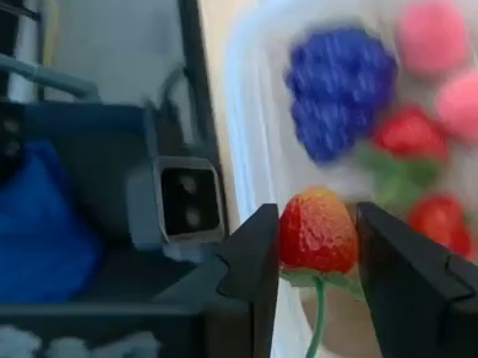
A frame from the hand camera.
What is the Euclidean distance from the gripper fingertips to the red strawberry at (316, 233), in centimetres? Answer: 0.7
